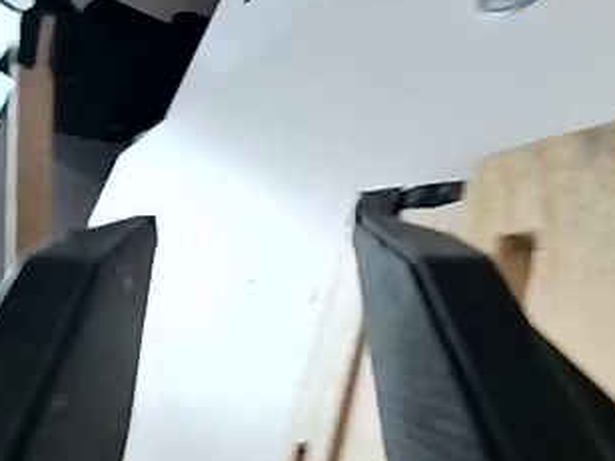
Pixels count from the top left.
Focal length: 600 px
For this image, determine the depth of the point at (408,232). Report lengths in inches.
3.4
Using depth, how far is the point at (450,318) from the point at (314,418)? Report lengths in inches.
6.8
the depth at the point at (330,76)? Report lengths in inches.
17.3
